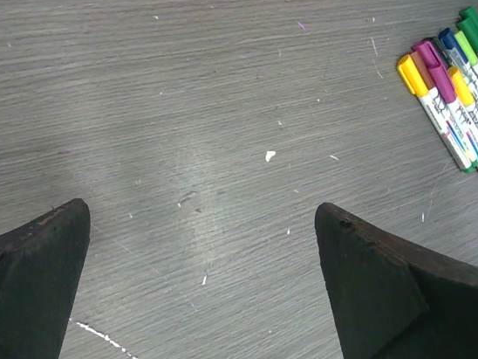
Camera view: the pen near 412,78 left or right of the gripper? right
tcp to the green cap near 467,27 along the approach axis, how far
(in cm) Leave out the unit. 27.7
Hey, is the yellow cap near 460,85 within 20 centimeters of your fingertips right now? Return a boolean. false
